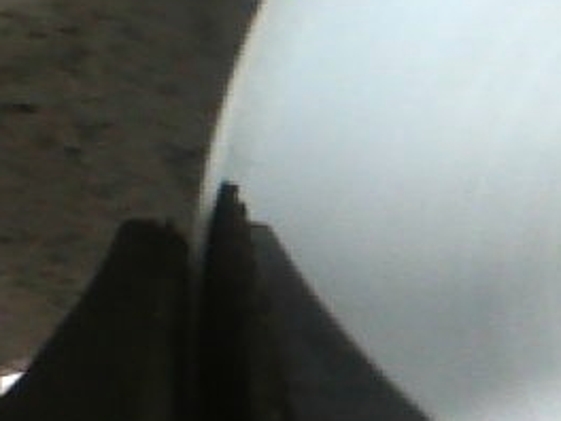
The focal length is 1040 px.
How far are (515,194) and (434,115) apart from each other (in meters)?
0.019

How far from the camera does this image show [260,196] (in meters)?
0.148

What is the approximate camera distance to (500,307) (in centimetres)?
16.9

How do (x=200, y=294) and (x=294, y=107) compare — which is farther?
(x=294, y=107)

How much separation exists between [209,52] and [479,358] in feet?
0.234

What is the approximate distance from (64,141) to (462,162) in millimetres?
71

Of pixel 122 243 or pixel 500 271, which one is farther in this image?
pixel 500 271

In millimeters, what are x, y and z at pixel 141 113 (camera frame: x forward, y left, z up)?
(190, 26, 18)

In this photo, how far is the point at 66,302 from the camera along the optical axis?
19.3cm

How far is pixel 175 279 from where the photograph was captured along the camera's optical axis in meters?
0.107

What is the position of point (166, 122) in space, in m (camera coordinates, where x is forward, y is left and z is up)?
(0.191, 0.021, 0.016)

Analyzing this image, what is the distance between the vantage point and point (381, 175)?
0.510ft

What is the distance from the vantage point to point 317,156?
150mm

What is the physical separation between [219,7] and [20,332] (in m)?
0.069

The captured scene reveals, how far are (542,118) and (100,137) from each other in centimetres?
7.7

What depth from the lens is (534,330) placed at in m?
0.173

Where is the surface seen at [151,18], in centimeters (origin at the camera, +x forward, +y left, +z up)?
(18.8, 2.4, 3.5)

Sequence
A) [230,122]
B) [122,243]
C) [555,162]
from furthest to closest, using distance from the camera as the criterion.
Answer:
1. [555,162]
2. [230,122]
3. [122,243]

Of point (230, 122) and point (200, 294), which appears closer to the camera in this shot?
point (200, 294)

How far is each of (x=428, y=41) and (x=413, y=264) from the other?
34 millimetres

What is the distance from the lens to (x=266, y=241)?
0.117 metres

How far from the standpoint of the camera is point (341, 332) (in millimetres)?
99

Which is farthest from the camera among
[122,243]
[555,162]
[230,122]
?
[555,162]
